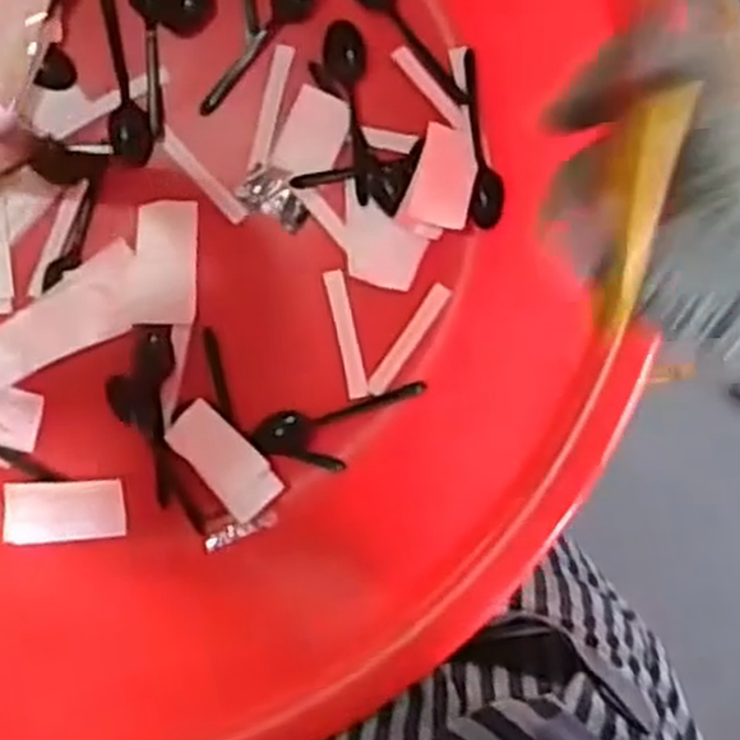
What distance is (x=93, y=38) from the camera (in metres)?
0.692

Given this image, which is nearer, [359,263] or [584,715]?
[584,715]

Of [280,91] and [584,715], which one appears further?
[280,91]

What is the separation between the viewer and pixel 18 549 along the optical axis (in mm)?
729

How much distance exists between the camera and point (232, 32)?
2.247ft

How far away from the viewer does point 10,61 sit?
0.692 metres

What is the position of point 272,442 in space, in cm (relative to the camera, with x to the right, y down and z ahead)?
(-6.7, 4.9, 70.3)

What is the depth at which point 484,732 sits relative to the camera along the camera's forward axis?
0.357 metres

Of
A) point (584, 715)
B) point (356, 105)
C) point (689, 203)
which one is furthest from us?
point (356, 105)

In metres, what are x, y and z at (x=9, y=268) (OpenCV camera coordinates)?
(-0.250, -0.073, 0.708)

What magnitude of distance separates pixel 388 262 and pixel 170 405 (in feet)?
0.602

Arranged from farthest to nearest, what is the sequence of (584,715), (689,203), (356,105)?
(356,105), (584,715), (689,203)

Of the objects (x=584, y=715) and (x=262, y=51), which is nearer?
(x=584, y=715)

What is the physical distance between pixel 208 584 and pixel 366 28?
1.359 feet

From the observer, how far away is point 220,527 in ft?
2.323

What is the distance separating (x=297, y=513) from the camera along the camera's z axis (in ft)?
2.314

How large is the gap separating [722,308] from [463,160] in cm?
38.4

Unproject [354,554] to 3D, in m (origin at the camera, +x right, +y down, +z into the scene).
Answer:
(-0.010, 0.129, 0.705)

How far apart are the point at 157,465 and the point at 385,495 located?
6.44 inches

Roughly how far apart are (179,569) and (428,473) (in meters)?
0.197

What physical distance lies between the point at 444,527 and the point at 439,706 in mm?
207

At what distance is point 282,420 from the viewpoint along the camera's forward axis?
709mm

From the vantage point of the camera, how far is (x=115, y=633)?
739 mm
